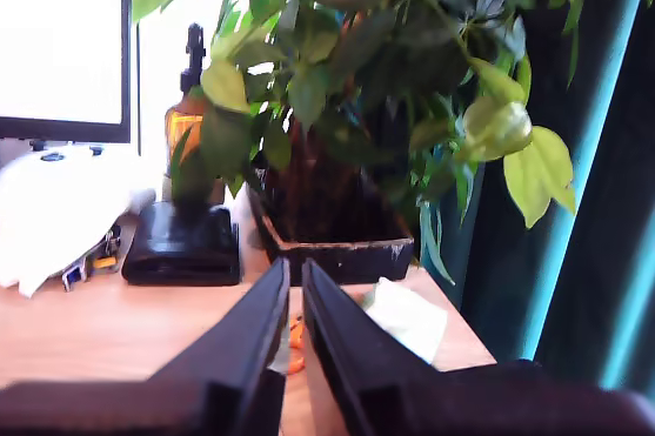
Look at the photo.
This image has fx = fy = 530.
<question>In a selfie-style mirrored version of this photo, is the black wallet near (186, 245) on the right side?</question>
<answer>Yes.</answer>
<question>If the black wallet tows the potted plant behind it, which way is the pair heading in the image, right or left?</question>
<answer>Left.</answer>
